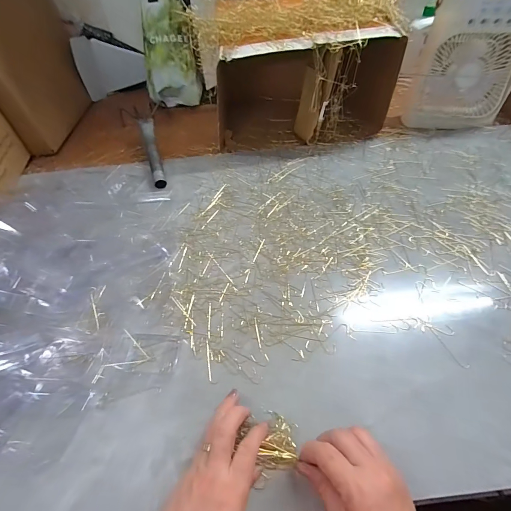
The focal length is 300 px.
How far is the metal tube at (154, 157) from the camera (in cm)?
63.4
